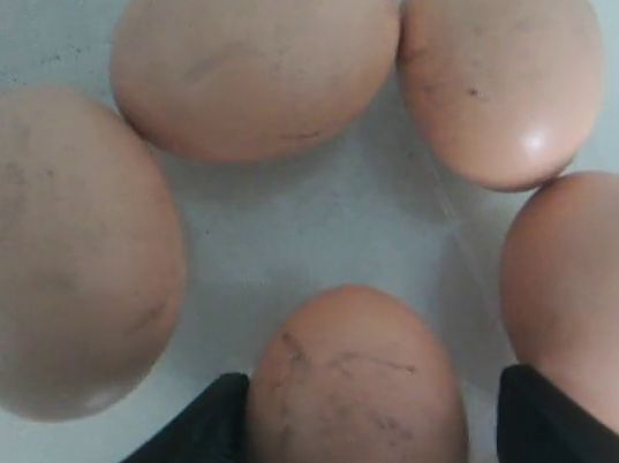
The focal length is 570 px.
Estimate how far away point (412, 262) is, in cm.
14.8
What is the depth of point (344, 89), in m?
0.107
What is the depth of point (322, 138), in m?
0.113
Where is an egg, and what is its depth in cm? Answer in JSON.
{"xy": [357, 437], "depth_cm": 9.2}
